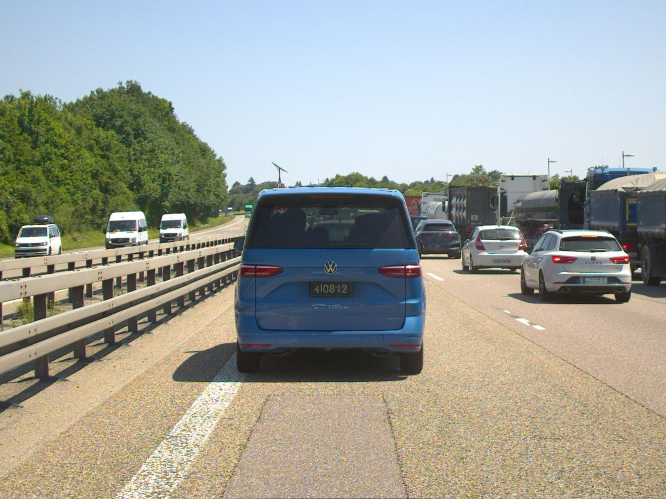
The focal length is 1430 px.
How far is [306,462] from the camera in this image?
9097mm

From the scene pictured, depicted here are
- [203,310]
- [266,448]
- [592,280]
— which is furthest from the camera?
[592,280]

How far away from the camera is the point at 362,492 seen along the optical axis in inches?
314

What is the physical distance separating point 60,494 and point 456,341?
11256 mm

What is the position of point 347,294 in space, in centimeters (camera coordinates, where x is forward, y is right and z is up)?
(1348, 14, -42)

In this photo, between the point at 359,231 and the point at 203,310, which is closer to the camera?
the point at 359,231

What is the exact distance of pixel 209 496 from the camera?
799cm

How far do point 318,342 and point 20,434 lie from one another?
3746 mm

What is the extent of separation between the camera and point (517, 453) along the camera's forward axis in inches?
373

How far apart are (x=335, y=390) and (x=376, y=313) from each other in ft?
2.82

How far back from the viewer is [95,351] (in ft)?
51.4

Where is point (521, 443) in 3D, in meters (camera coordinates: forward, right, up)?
(9.95, 1.31, -1.35)

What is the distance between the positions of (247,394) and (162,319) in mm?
9062

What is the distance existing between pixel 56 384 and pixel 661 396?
5536 millimetres

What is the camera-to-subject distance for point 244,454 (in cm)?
944

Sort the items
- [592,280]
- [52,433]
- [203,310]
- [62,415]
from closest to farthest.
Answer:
[52,433] < [62,415] < [203,310] < [592,280]

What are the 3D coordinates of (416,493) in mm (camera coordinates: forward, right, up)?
(8149, 474, -1385)

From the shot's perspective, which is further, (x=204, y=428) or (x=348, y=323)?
(x=348, y=323)

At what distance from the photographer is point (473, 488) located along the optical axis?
27.2 ft

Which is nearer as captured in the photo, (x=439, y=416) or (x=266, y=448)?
(x=266, y=448)

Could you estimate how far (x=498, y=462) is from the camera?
913cm

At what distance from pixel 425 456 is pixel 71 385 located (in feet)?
16.4

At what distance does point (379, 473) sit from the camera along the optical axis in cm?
864
